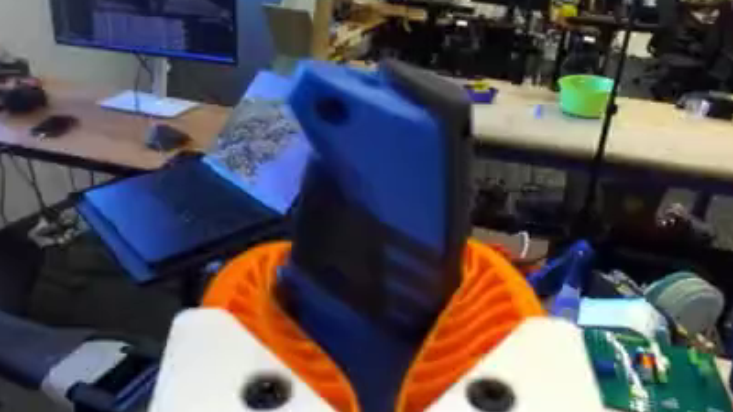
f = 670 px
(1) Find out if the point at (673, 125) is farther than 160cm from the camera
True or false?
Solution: True
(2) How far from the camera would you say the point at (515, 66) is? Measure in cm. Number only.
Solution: 382
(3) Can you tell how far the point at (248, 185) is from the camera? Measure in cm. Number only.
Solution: 119
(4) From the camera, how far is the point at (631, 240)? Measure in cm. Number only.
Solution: 229
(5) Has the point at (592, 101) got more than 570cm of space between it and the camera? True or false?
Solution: False
